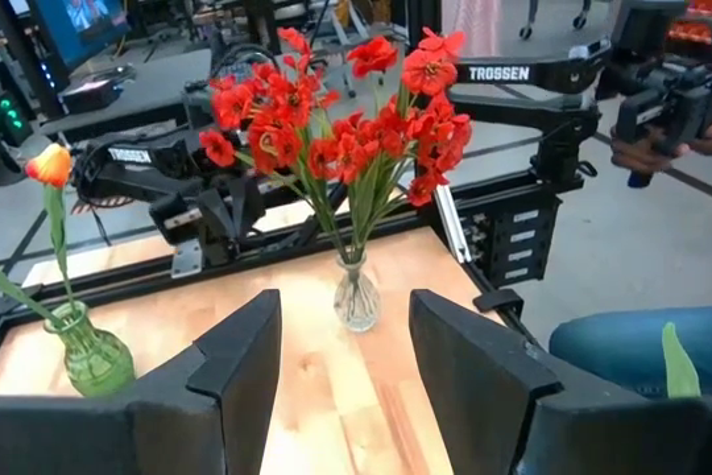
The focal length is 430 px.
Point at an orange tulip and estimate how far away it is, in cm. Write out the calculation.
Pixel: (50, 165)
Opposite edges: (42, 181), (60, 146)
Size in the image = √((60 − 42)² + (181 − 146)²) = 39 px
Physical size ≈ 4.0 cm
Distance = focal length × physical size / size in the image = 430 × 4.0 / 39 = 44.1 cm
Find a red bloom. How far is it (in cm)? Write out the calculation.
Pixel: (373, 57)
Opposite edges: (353, 68), (393, 48)
Size in the image = √((393 − 353)² + (68 − 48)²) = 45 px
Physical size ≈ 3.5 cm
Distance = focal length × physical size / size in the image = 430 × 3.5 / 45 = 33.4 cm
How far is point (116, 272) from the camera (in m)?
0.746
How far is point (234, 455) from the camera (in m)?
0.065
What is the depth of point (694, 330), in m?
0.633
